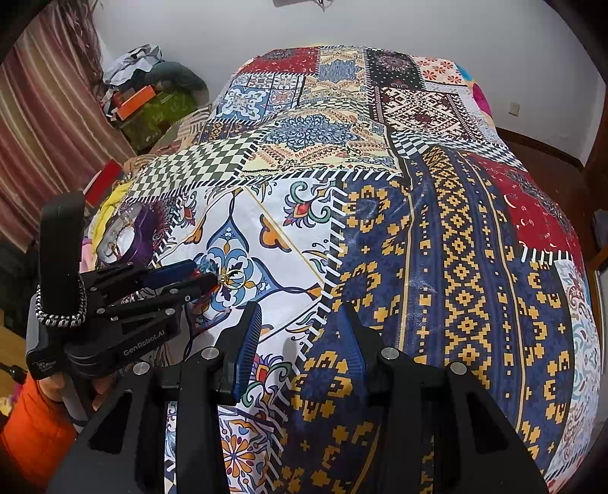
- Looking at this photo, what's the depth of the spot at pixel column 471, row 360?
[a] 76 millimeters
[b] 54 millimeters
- a
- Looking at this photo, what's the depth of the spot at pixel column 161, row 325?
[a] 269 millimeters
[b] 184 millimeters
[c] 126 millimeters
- c
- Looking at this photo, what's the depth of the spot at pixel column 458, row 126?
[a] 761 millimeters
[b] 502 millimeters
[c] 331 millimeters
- c
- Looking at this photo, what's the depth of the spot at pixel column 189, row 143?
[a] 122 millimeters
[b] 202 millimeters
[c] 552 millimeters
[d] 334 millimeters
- c
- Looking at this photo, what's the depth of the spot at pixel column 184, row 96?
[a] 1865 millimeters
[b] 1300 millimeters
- b
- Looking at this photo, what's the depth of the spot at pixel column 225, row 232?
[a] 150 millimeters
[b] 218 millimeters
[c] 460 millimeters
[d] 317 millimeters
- b
